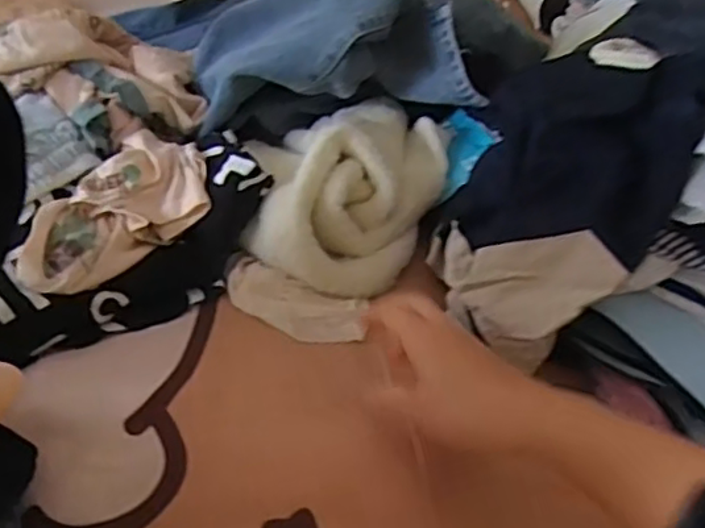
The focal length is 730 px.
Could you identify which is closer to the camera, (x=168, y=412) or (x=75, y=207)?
(x=168, y=412)

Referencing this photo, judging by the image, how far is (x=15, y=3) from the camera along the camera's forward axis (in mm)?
1053

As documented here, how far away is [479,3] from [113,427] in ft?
2.12

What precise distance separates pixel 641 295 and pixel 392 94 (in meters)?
0.32

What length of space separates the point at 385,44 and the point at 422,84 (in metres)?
0.06

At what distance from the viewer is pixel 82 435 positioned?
45.5 centimetres

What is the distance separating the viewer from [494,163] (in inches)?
22.30

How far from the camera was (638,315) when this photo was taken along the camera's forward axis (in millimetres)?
551

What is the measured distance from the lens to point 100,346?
0.53 meters

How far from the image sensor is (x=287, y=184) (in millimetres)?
594

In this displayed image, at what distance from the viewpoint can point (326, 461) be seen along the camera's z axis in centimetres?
46.6

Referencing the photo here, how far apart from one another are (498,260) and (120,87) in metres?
0.37

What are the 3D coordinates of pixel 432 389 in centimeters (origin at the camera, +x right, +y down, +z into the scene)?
(4.5, 7.1, 41.7)

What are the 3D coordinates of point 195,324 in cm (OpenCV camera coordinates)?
(-12.1, 4.7, 56.2)

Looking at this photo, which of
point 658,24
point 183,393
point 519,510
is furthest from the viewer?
point 658,24

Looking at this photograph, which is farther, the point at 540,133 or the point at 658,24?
the point at 658,24

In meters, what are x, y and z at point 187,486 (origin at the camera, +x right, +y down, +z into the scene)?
(-0.100, 0.135, 0.441)

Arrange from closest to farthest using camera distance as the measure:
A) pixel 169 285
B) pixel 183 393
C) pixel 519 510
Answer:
pixel 519 510
pixel 183 393
pixel 169 285

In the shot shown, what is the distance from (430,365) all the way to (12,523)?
0.25m

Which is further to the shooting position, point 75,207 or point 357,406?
point 75,207

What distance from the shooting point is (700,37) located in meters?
0.62

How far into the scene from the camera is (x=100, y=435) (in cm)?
45.7

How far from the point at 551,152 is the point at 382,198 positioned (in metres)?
0.15
